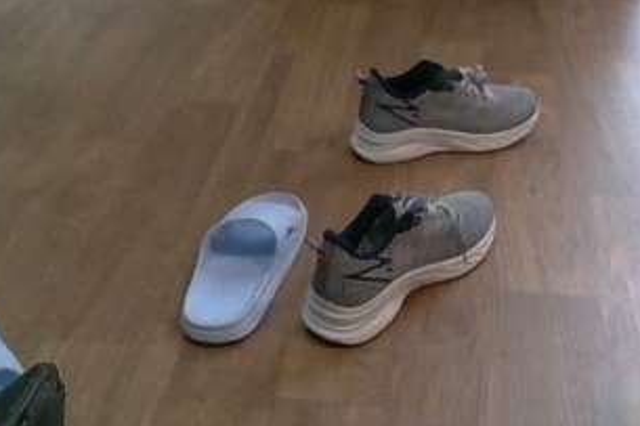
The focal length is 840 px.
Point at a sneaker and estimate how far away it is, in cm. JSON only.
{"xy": [410, 240], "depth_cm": 87.4}
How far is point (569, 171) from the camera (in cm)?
112.4
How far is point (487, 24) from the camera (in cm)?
157.6
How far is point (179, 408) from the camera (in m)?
0.773
